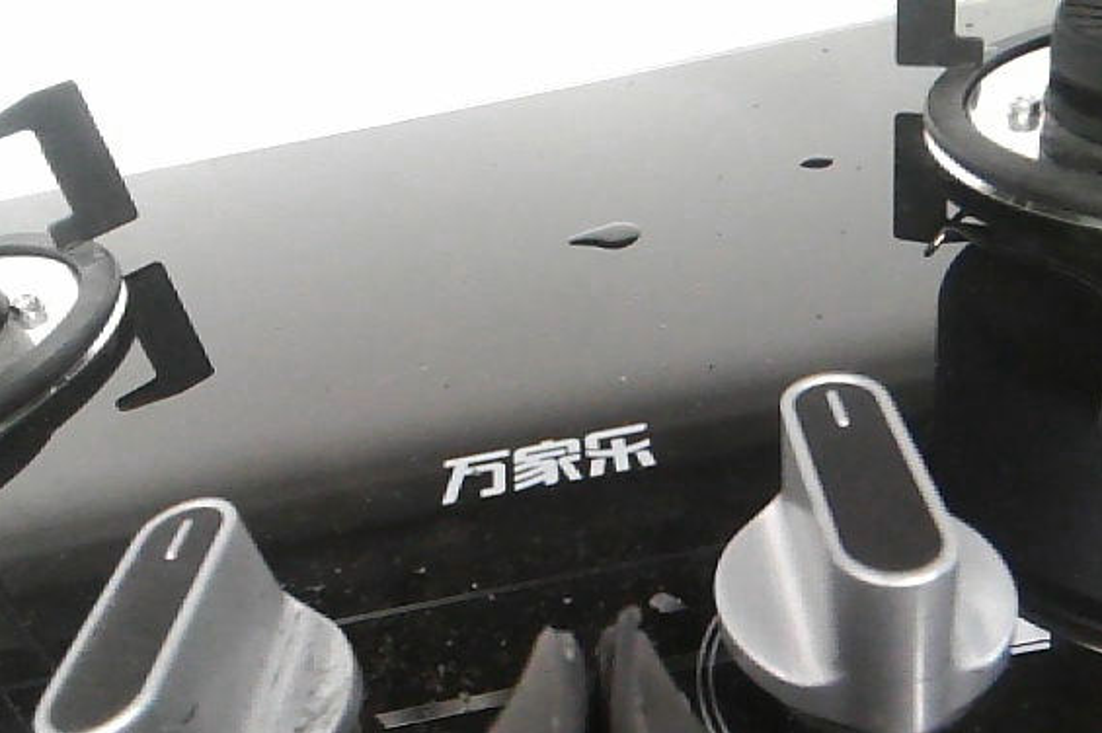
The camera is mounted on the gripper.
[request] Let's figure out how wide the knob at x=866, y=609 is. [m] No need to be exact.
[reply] Approx. 0.03 m.
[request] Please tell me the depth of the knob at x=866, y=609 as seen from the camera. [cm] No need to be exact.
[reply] Approx. 11 cm.
